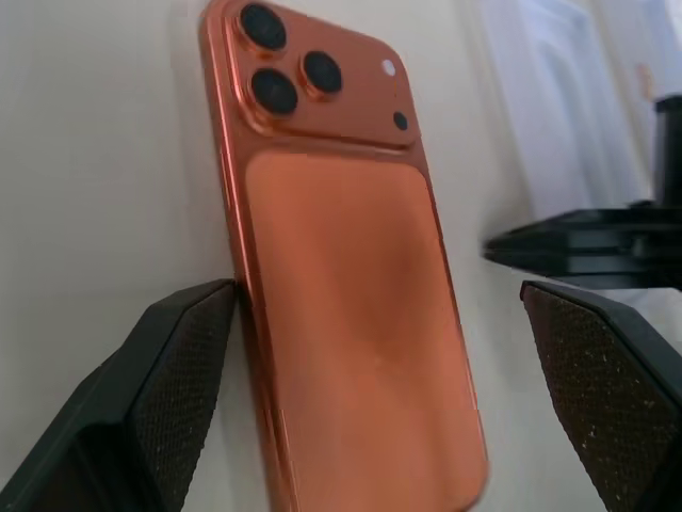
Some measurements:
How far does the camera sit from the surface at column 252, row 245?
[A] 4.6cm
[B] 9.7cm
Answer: B
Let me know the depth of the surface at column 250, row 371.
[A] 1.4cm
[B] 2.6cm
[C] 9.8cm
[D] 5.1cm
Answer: C
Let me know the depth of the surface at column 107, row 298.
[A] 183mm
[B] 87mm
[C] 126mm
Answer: B
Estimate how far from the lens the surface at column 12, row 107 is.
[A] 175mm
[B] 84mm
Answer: B
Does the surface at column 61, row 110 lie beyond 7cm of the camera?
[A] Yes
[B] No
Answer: A
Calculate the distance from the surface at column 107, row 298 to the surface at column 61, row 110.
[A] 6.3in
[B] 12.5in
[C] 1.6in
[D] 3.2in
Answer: C
